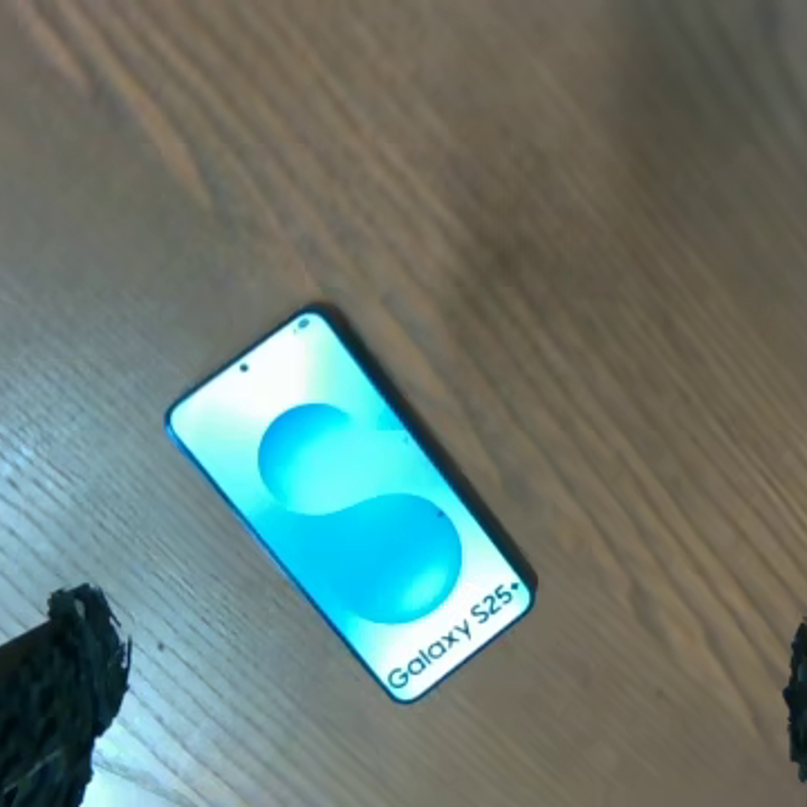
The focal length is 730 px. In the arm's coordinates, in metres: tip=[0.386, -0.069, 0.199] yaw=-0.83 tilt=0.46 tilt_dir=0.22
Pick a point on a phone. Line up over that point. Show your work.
Phone: at (301, 433)
Where the gripper would land: (332, 457)
Gap right in the image ≈ -0.012 m
Gap up in the image ≈ 0.009 m
Image right, in the arm's axes = (cos(yaw), sin(yaw)) = (cos(-0.83), sin(-0.83)) = (0.675, -0.738)
Image up, in the arm's axes = (-sin(yaw), cos(yaw)) = (0.738, 0.675)
Move = gap right · image right + gap up · image up = -0.012 · (0.675, -0.738) + 0.009 · (0.738, 0.675) = (-0.001, 0.015) m
Target = tip + move = (0.386, -0.069) + (-0.001, 0.015) = (0.385, -0.054) m
Length of the move = √((-0.001)² + 0.015²) = 0.015 m
Lined up to begin with (within 0.02 m)? 0.015 < 0.02, so yes
